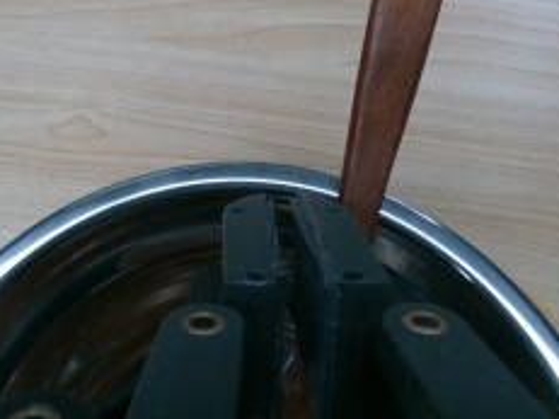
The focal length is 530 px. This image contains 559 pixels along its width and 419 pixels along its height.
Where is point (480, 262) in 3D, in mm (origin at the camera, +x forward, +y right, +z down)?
(91, 33, 9)

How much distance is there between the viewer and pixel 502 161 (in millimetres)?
186

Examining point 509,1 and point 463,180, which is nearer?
point 463,180

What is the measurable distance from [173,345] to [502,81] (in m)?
0.182

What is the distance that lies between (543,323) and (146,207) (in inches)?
2.82

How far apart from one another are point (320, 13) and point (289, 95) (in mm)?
47

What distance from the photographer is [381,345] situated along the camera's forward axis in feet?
0.238

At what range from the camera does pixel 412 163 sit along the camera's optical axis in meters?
0.184

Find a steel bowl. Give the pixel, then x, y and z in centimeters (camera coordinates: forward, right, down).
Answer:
(90, 207), at (11.4, -4.2, -0.1)

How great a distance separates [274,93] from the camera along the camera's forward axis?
7.79 inches

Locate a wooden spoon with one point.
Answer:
(402,39)

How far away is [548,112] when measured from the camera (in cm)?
19.7

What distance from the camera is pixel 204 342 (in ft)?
0.215

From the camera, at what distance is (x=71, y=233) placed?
0.367ft

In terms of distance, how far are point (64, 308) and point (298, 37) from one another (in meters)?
0.153

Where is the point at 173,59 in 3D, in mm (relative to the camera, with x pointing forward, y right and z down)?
(205, -42, -60)

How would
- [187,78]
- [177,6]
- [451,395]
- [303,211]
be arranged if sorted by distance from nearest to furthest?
[451,395] < [303,211] < [187,78] < [177,6]

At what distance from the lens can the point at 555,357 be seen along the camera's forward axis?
0.083 metres

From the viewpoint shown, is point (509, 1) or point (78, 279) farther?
point (509, 1)
